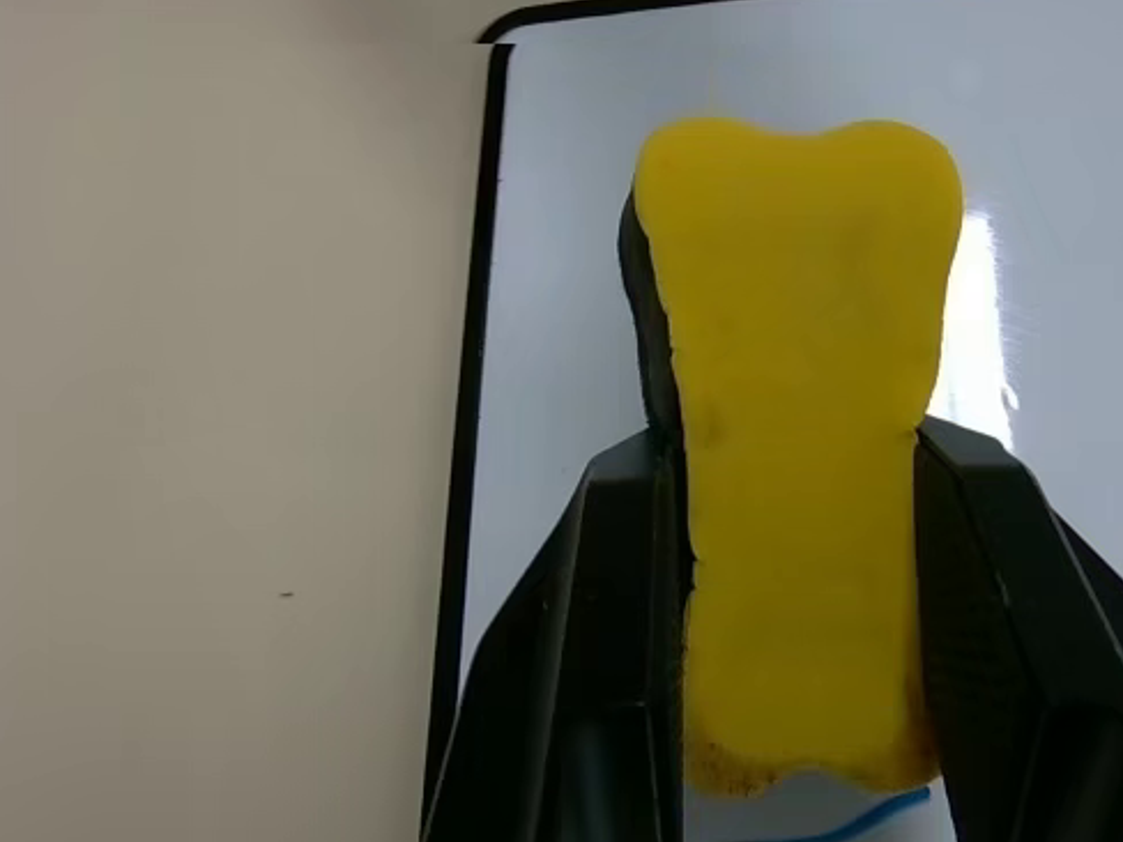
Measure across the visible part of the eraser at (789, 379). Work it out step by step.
True span ≈ 6.5 cm
Endpoints: (778, 780), (796, 134)
Span in the image = √((796 - 778)² + (780 - 134)²) = 646 px
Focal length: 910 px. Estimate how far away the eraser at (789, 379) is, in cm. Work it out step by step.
Distance from the camera = focal length × true span / span in the image = 910 × 6.5 / 646 = 9.2 cm
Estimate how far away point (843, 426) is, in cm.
8.8
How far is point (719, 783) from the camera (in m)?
0.086
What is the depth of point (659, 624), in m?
0.066
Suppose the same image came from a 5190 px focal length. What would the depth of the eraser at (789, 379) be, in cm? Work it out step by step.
Distance from the camera = focal length × true span / span in the image = 5190 × 6.5 / 646 = 52.2 cm
